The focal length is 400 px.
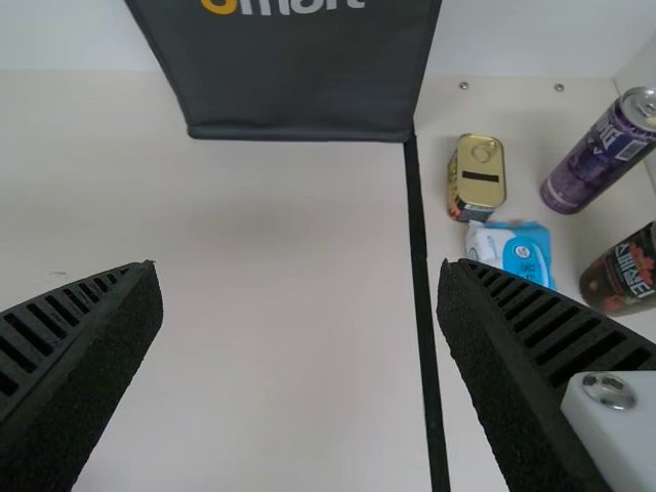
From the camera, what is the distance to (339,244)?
0.475 m

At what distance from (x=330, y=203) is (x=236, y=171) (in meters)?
0.129

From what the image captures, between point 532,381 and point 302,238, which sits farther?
point 302,238

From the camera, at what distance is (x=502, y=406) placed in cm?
7.5

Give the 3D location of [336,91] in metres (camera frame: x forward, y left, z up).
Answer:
(0.469, -0.009, 0.180)

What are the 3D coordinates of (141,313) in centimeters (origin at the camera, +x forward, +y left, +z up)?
(10.2, 4.8, -1.7)

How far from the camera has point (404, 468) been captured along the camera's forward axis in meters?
0.379

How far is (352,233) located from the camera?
48.2 cm

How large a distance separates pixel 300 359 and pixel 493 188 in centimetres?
28.7

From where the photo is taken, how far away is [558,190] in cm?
47.5

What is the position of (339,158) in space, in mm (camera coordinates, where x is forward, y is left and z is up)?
(527, -14, 114)

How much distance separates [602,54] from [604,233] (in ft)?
0.890

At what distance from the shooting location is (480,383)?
0.283 feet

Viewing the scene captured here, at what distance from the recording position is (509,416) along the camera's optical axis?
7.2 cm

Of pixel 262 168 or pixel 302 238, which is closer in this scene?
pixel 302 238

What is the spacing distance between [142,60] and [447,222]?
0.483 m

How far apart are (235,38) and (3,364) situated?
1.341ft

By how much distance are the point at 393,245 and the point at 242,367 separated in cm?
21.6

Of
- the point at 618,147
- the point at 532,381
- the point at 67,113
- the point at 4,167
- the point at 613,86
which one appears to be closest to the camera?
the point at 532,381

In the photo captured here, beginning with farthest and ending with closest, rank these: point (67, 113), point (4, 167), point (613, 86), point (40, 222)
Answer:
point (613, 86) → point (67, 113) → point (4, 167) → point (40, 222)

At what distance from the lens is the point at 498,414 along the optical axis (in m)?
0.077

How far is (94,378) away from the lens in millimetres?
80
